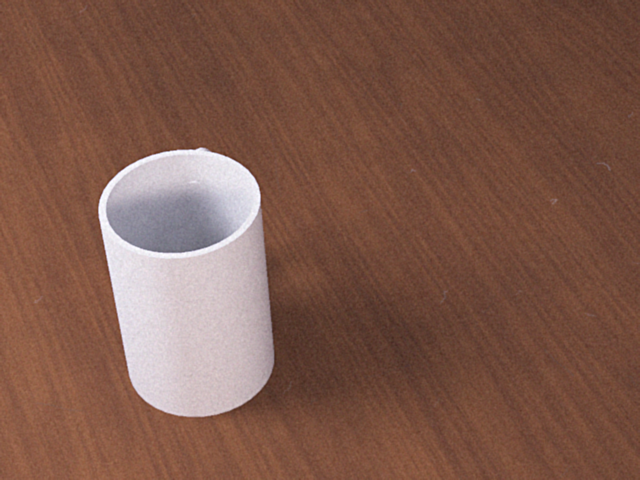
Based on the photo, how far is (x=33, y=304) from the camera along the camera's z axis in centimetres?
81.1

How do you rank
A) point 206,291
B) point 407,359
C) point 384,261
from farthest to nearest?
point 384,261
point 407,359
point 206,291

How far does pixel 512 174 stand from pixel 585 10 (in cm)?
17.5

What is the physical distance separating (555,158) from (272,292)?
0.195 metres

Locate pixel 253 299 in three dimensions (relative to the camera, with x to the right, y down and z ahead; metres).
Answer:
(-0.032, 0.029, 0.718)

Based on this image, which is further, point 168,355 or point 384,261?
point 384,261

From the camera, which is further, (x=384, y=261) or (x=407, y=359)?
(x=384, y=261)

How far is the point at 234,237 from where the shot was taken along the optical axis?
2.237 feet

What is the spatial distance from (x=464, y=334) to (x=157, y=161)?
0.612 ft

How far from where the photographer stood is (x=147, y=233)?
75.1cm

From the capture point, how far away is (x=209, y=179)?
0.735 metres

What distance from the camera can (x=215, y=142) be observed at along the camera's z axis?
90.5 cm

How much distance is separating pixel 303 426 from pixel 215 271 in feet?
0.343

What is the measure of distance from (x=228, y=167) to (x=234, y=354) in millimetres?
91

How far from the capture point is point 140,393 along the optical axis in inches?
29.89

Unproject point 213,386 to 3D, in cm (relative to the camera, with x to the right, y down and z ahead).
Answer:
(-5.2, 7.2, 73.6)

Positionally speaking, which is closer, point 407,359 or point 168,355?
point 168,355

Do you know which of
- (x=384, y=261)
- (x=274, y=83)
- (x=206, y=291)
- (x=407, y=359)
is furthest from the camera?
(x=274, y=83)

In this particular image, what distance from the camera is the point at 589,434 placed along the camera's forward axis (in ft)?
2.401

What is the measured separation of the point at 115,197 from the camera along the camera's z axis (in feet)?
2.348

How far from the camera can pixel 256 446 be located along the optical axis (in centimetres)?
73.4

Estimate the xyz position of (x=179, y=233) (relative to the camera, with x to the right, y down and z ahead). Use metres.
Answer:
(-0.071, -0.003, 0.761)

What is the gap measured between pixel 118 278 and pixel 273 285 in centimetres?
13.2
